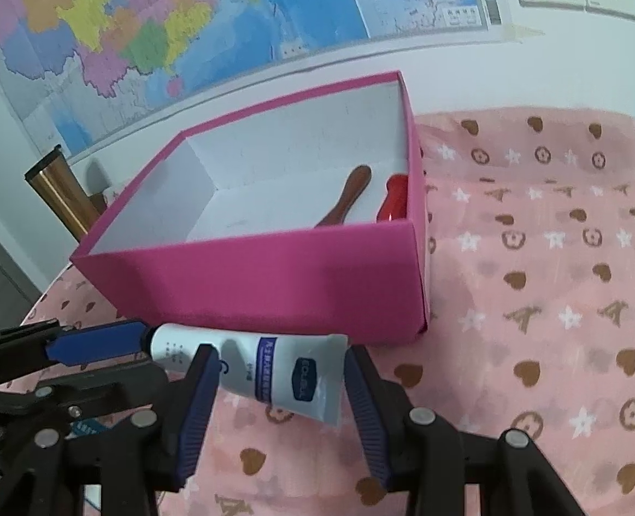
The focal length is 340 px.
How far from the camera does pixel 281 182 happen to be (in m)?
0.42

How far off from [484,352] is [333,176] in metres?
0.27

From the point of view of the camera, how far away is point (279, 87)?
37.7 cm

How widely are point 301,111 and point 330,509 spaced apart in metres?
0.37

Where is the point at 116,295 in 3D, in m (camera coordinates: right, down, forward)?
(-0.185, 0.034, 0.270)

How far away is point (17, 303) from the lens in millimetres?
1017

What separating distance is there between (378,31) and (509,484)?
1.245ft

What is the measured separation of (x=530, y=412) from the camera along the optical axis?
0.493 feet

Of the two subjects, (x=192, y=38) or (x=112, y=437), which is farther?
(x=192, y=38)

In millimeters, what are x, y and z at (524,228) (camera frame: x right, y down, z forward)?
(183, -27, 254)

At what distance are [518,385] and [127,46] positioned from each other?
1.909ft

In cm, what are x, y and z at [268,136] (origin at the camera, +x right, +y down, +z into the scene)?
(-5.7, -14.7, 38.7)

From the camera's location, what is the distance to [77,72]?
1.322ft

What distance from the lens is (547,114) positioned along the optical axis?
27.9 centimetres

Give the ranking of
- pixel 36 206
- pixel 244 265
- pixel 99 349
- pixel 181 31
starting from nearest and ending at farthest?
pixel 99 349
pixel 244 265
pixel 181 31
pixel 36 206

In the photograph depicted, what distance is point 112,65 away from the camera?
38.6 centimetres

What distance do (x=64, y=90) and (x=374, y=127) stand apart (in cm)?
55.5

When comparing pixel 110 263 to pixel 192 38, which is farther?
pixel 192 38

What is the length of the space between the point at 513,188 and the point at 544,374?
20.1cm

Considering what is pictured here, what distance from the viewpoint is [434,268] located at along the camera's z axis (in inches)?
9.95

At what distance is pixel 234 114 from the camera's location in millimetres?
370

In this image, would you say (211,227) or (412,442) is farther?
(211,227)

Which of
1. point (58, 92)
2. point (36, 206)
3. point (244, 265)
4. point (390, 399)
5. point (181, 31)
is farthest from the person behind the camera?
point (36, 206)
